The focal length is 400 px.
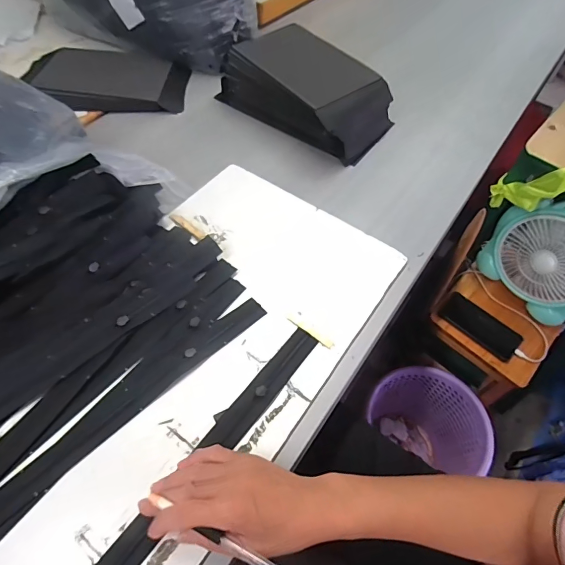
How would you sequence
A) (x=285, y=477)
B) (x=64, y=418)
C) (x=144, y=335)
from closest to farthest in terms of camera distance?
(x=285, y=477)
(x=64, y=418)
(x=144, y=335)

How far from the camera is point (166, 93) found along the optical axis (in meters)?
0.742

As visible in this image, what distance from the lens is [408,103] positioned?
797 millimetres

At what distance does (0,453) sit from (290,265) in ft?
1.226

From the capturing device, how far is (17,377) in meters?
0.419

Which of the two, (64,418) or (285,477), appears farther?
(64,418)

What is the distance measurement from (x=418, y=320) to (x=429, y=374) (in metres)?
0.159

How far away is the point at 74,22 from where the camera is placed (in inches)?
31.84

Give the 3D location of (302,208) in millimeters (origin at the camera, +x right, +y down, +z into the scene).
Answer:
(30, -110, 589)

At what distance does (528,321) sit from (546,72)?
537mm

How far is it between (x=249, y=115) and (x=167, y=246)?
321 millimetres

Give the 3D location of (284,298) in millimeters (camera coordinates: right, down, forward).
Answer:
(3, 20, 501)

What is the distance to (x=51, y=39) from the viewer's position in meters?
0.818

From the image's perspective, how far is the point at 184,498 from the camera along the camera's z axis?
343 millimetres

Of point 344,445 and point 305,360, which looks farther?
point 344,445

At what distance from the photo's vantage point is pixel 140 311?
46.9cm

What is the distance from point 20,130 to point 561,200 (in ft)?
2.919

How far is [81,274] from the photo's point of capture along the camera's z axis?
0.472m

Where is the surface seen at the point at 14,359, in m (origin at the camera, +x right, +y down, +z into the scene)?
(-0.287, 0.082, 0.424)

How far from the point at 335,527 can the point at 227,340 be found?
0.220 meters

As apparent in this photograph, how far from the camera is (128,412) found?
417 mm

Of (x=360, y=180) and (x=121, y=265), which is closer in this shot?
(x=121, y=265)

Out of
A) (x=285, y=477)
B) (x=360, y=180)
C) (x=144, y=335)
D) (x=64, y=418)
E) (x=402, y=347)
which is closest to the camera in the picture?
(x=285, y=477)
